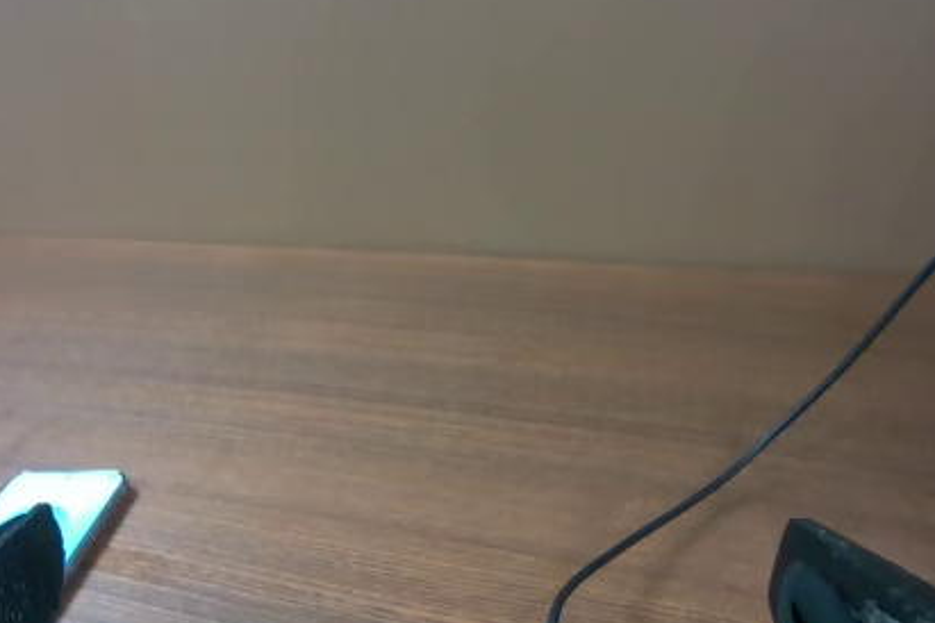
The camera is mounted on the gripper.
Prompt: How far do I need to slide sideways to line up with the phone in centimetres?
Response: 17.3 centimeters to the left

Prompt: Give me the range from the camera to the phone. Use centimetres.
Response: 37.9 centimeters

